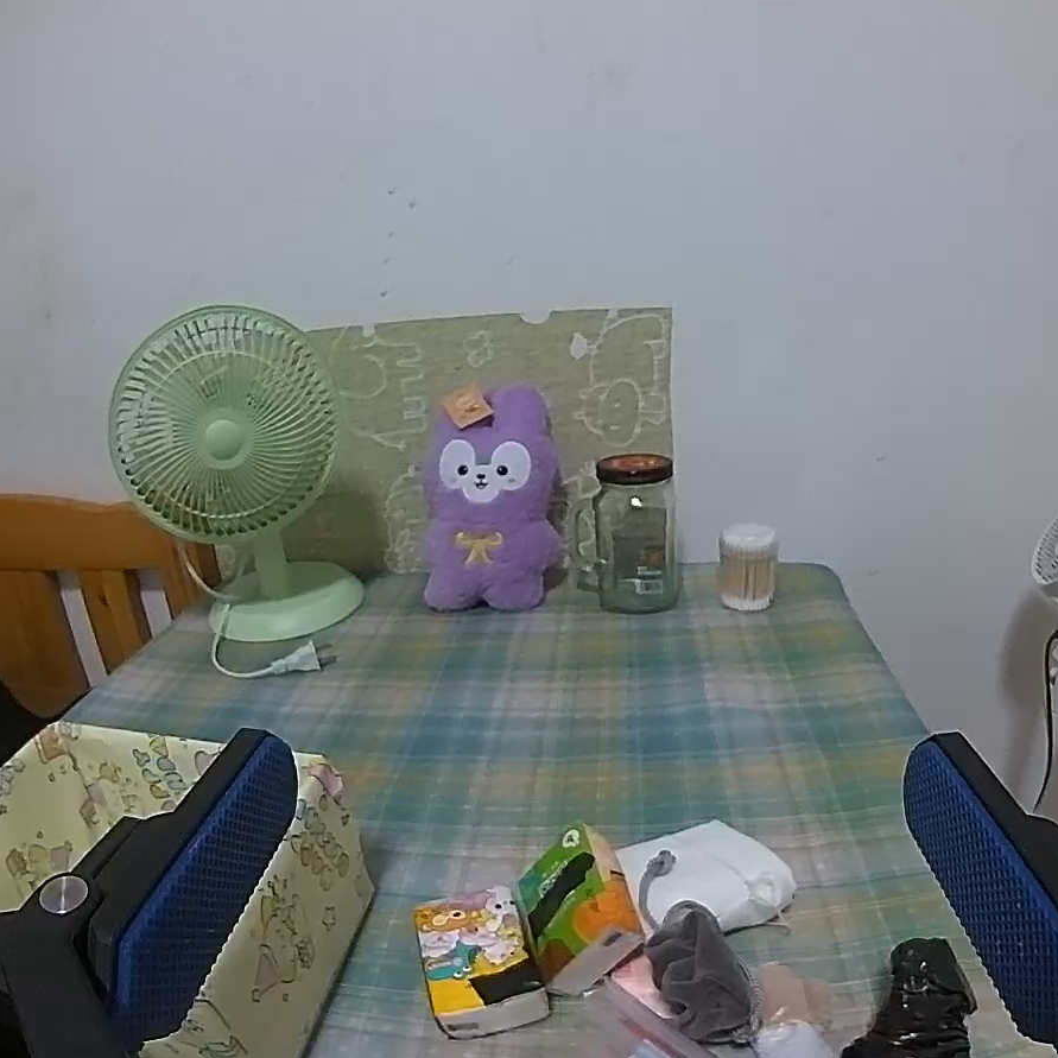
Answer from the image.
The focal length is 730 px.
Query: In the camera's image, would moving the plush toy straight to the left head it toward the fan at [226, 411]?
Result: yes
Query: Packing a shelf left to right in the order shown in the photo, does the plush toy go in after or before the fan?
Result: after
